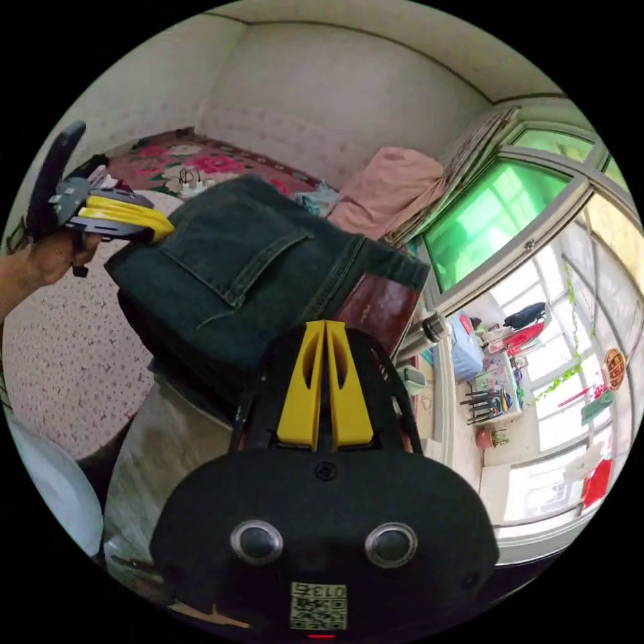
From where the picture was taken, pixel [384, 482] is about 0.041 m away.
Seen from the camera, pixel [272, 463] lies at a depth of 0.046 m.
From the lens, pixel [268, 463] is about 0.046 m away.
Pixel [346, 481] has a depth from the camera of 0.042 m.
